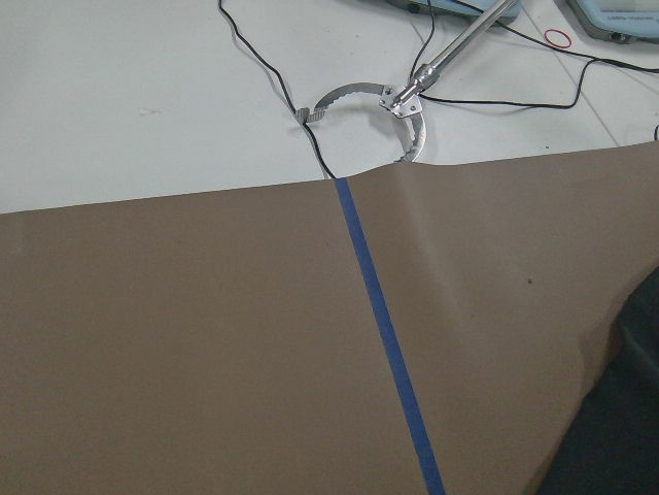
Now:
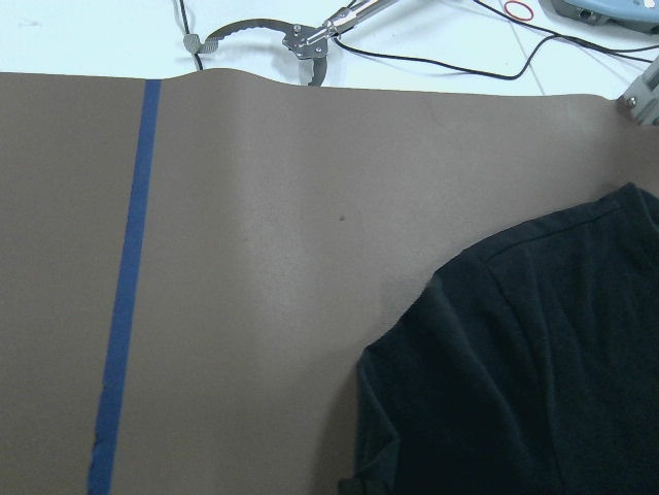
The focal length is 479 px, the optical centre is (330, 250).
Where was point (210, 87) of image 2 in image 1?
[389, 177]
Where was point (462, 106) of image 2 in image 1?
[584, 162]
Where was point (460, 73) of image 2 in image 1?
[526, 108]
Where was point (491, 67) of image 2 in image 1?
[549, 98]
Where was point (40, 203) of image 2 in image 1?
[302, 308]
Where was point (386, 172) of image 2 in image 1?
[549, 234]
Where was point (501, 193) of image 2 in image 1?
[639, 237]
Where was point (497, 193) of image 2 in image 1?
[636, 238]
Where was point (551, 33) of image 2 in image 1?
[590, 58]
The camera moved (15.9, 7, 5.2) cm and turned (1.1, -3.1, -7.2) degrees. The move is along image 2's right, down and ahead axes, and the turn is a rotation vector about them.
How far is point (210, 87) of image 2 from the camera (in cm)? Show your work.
In image 1: (389, 177)
Lens distortion: small
With the camera's turn undone = (389, 177) rotated by (-1.1, 3.1, 7.2) degrees = (423, 195)
Disparity in x = 423 − 210 = 213 px
Pixels from centre = 423 − 330 = 93 px
Depth = (focal length × move right − pixels from centre × move ahead) ÷ disparity = (479 × 15.9 − 93 × 5.2) ÷ 213 = (7616.1 − 483.6) ÷ 213 = 7132.5 ÷ 213 = 33.5 cm
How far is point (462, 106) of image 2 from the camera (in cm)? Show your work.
In image 1: (584, 162)
Lens distortion: small
With the camera's turn undone = (584, 162) rotated by (-1.1, 3.1, 7.2) degrees = (626, 204)
Disparity in x = 626 − 462 = 164 px
Pixels from centre = 626 − 330 = 296 px
Depth = (focal length × move right − pixels from centre × move ahead) ÷ disparity = (479 × 15.9 − 296 × 5.2) ÷ 164 = (7616.1 − 1539.2) ÷ 164 = 6076.9 ÷ 164 = 37.1 cm
